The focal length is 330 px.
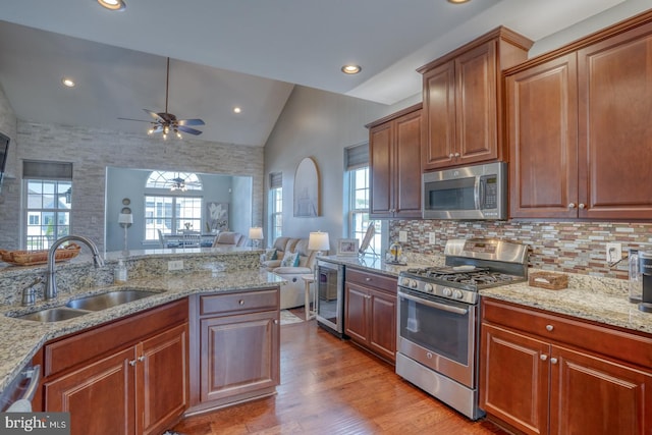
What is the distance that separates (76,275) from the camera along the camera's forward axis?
2.13 m

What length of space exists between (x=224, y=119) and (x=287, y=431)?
6.96m

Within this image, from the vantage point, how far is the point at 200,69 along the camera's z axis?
6406 millimetres

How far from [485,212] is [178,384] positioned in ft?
7.82

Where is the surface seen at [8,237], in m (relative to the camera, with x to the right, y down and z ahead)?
(-6.26, 0.40, 6.60)

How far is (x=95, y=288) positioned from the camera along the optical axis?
2174mm

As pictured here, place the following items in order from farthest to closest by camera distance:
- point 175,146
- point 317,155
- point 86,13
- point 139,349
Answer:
point 175,146 > point 317,155 > point 86,13 > point 139,349

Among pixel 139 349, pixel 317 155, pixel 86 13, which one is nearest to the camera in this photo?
pixel 139 349

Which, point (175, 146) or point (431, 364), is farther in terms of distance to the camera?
point (175, 146)

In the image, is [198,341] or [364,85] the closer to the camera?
[198,341]

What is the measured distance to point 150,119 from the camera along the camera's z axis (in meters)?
7.24

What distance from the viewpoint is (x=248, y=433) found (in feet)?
6.95

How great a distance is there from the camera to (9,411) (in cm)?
92

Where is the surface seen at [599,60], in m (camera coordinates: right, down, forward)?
(1.56, -0.90, 1.91)

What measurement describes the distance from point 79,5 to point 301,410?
9.97ft

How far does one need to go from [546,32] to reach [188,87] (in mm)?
6293

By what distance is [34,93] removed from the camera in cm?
625

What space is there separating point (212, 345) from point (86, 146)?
6.92 metres

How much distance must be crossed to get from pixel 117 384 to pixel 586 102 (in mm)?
3010

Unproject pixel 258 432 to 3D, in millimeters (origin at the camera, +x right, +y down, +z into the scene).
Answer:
(-431, 1366, 2127)

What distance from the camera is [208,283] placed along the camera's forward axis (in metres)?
2.34

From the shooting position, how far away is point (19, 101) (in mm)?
6352

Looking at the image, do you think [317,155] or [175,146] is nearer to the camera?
[317,155]
